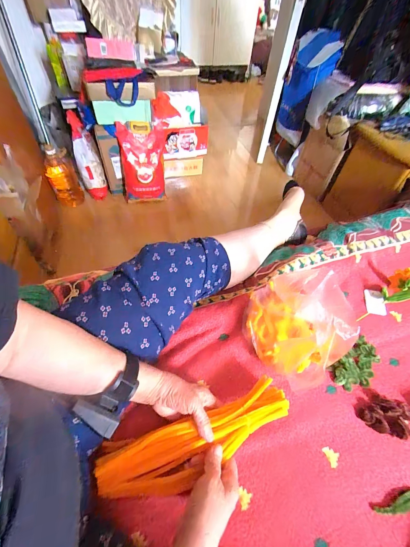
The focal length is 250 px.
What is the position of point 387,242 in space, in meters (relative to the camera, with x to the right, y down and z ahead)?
(0.474, -0.080, 0.645)

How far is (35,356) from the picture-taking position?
12.25 inches

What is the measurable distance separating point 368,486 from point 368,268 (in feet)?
1.417

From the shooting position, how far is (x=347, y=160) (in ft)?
4.361

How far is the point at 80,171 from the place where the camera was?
4.961 ft

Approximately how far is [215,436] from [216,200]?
1761 mm

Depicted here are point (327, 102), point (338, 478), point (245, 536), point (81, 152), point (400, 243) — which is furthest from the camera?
point (81, 152)

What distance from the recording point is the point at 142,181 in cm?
149.8

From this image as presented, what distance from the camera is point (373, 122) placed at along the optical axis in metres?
1.194

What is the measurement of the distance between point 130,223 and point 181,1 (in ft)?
4.913

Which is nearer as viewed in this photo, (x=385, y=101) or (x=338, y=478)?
(x=338, y=478)

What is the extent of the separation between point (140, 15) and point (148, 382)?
8.060ft

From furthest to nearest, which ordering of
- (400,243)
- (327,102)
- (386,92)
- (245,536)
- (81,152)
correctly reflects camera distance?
(81,152)
(327,102)
(386,92)
(400,243)
(245,536)

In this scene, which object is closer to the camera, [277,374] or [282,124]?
[277,374]

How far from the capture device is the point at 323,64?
1332 millimetres

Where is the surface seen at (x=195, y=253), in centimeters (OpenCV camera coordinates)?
(-2.0, -4.0, 49.6)

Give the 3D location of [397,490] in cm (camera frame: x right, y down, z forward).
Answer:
(28.7, 32.4, 37.1)

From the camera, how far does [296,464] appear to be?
1.290 ft

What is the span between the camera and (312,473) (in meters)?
0.386

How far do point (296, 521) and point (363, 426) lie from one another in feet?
0.593

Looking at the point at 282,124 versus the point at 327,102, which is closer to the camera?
the point at 327,102

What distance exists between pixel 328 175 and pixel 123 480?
1635 mm

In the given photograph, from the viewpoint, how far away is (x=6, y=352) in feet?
0.972
